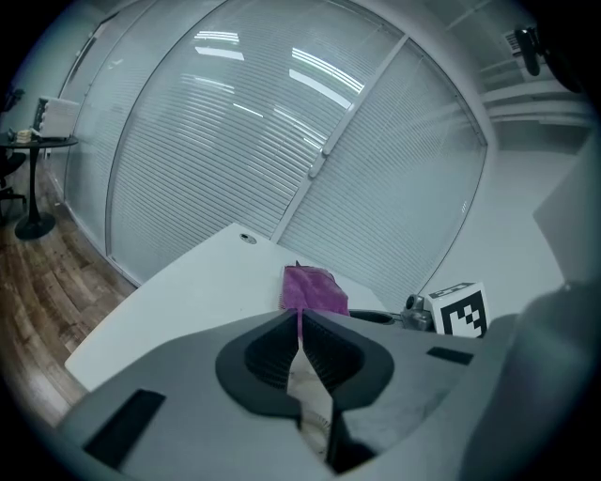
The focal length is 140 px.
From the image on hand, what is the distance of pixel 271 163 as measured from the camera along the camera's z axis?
52.0 centimetres

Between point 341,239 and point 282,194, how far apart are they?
13.37 inches

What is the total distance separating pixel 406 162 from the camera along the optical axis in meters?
0.567

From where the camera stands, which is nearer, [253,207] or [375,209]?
[253,207]

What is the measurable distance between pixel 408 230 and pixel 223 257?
2.831 feet

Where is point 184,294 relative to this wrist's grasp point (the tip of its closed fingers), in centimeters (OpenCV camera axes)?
(-20.0, 3.5, 7.0)

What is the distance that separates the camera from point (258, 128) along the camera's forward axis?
1.536ft

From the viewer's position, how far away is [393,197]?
621mm

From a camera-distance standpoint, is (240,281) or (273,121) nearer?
(240,281)

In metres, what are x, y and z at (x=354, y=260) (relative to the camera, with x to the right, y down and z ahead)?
(0.264, 0.111, 0.710)

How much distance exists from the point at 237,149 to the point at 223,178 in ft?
0.429

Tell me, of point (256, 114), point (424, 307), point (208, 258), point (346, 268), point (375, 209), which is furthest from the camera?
point (346, 268)

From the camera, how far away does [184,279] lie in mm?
203

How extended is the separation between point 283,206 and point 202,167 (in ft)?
1.285

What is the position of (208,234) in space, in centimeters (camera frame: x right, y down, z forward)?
(-43.1, -2.3, 57.3)

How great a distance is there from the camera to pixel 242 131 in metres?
0.465

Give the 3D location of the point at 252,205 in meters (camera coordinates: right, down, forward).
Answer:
(-0.215, -0.142, 0.561)

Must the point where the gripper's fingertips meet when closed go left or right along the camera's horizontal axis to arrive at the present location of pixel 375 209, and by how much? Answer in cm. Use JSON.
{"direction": "right", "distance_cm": 33.5}

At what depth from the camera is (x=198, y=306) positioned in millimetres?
179

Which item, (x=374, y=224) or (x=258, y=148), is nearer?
(x=258, y=148)

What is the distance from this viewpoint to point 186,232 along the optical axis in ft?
1.837

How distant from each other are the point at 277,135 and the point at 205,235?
533 millimetres

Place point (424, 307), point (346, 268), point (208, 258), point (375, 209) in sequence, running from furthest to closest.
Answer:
1. point (346, 268)
2. point (375, 209)
3. point (208, 258)
4. point (424, 307)

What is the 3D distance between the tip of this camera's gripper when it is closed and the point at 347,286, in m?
0.591

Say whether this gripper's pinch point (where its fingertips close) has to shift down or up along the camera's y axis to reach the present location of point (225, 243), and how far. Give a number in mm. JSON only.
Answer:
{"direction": "up", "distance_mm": 40}

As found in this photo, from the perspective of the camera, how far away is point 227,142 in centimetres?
47.1

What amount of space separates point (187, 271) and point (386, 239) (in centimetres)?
80.9
